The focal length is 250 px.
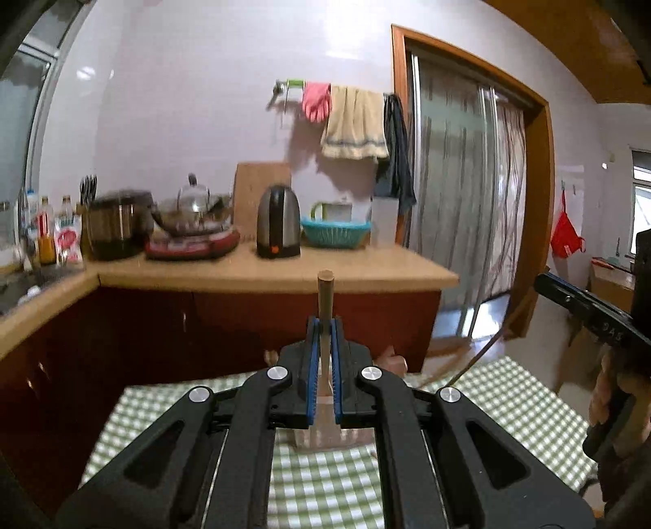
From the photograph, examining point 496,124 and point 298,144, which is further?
point 496,124

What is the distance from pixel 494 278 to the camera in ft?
5.75

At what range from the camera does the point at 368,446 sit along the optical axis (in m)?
0.34

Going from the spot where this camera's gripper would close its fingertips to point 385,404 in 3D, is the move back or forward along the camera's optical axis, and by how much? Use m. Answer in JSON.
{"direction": "back", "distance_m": 0.067}

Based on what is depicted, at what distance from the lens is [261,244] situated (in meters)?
0.77

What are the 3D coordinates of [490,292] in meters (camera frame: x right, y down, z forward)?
(1.400, 0.255, 1.801)

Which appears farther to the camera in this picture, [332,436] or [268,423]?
[332,436]

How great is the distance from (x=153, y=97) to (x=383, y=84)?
1206 mm

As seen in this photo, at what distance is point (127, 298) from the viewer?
0.57 meters

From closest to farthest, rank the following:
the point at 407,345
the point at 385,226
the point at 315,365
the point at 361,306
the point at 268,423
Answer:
1. the point at 268,423
2. the point at 315,365
3. the point at 361,306
4. the point at 407,345
5. the point at 385,226

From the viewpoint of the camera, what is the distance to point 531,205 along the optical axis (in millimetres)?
1558

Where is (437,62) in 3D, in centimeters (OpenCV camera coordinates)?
(73.3, -131.7, 113.4)

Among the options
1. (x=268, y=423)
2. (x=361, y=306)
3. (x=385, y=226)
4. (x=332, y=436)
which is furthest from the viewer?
(x=385, y=226)

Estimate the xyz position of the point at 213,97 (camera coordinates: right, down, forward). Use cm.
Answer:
(-53.9, -79.5, 93.2)

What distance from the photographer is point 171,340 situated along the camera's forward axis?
2.056 ft

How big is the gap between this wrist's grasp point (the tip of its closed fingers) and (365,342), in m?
0.63

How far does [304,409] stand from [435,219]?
5.464ft

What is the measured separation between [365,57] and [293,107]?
49.5cm

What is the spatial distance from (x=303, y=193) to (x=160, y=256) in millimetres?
687

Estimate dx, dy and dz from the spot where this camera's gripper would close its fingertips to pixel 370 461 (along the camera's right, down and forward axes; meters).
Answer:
(0.073, 0.286, 0.176)

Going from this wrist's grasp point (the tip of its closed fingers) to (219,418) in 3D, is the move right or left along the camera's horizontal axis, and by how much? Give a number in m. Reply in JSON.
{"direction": "left", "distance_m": 0.033}

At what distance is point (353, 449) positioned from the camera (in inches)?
13.13

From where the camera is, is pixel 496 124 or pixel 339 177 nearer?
pixel 339 177

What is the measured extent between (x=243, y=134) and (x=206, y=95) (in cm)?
31.0

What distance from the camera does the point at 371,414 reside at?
6.5cm

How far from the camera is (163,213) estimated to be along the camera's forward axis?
0.69 m

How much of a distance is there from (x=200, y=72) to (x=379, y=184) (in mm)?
1083
